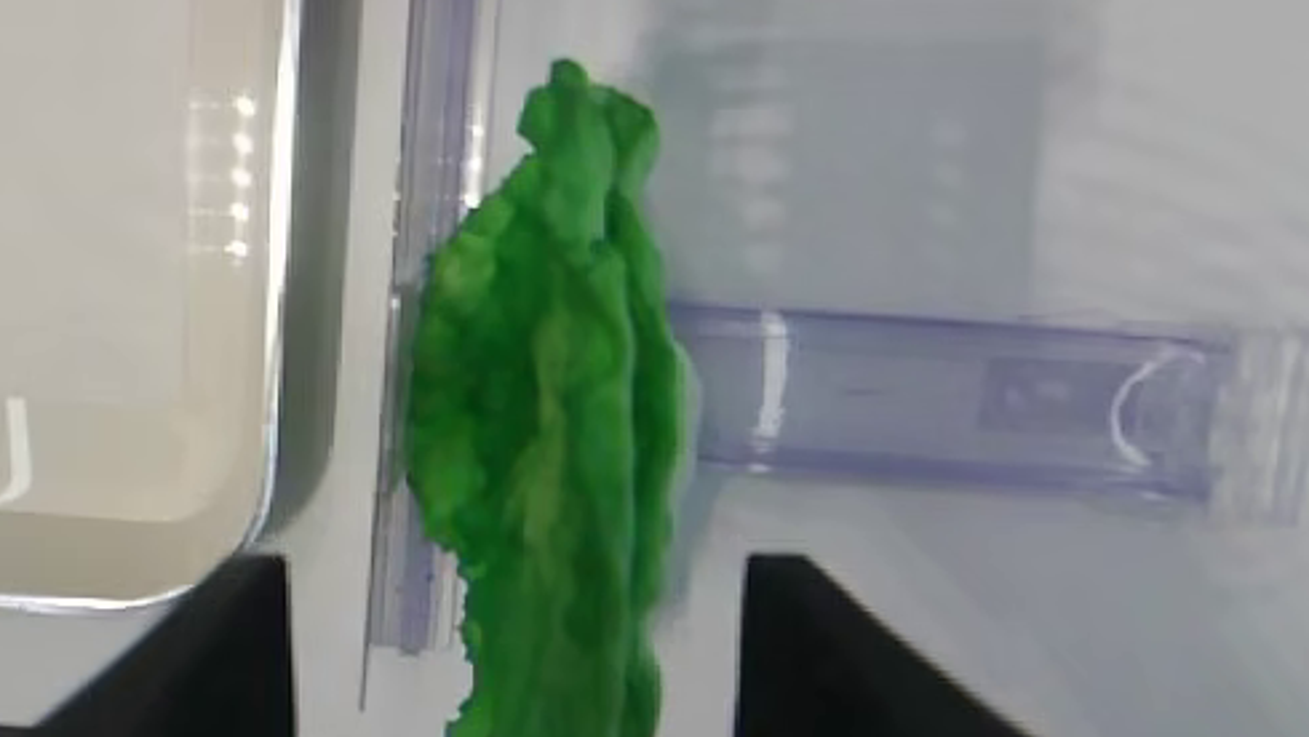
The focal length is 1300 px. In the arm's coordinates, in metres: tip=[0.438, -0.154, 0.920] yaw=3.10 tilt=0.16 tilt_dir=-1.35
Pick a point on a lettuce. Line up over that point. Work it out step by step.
Lettuce: at (551, 498)
Spot straight below the gripper: (527, 485)
Offset right in the picture ~ 0.003 m
Offset up in the picture ~ -0.002 m
Picture right, in the arm's axes = (cos(yaw), sin(yaw)) = (cos(3.10), sin(3.10)) = (-0.999, 0.042)
Picture up, in the arm's axes = (-sin(yaw), cos(yaw)) = (-0.042, -0.999)
Move = offset right * picture right + offset up * picture up = 0.003 * (-0.999, 0.042) + (-0.002) * (-0.042, -0.999) = (-0.003, 0.002) m
New position = tip + move = (0.438, -0.154) + (-0.003, 0.002) = (0.435, -0.152) m
Length of the move = sqrt((-0.003)**2 + 0.002**2) = 0.004 m
Lined up to begin with (within 0.02 m)? 0.004 < 0.02, so yes
